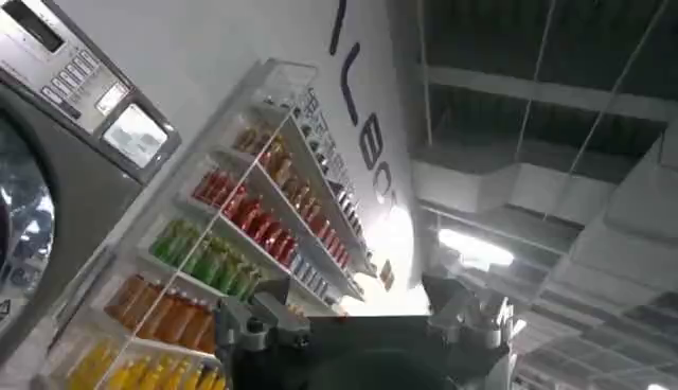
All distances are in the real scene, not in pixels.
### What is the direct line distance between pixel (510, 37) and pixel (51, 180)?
395.3 centimetres.

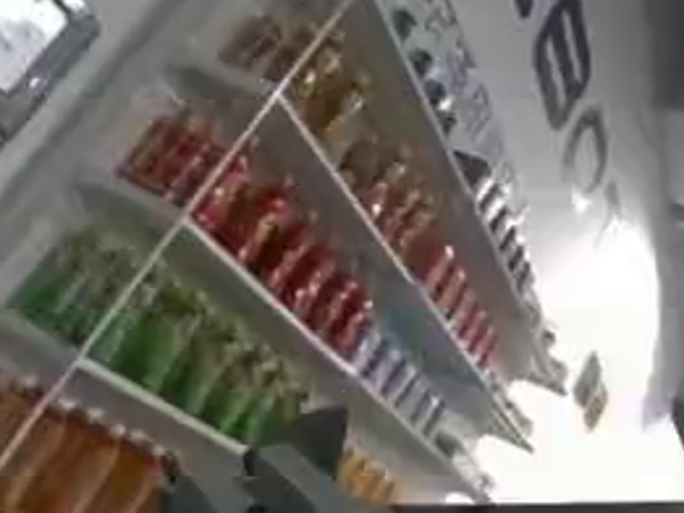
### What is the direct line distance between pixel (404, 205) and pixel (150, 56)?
75.5 centimetres.

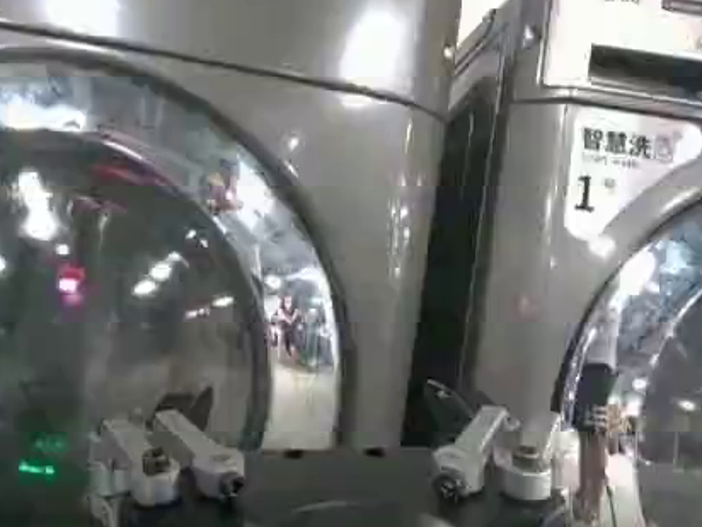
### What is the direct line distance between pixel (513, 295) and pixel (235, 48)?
36.3 centimetres.

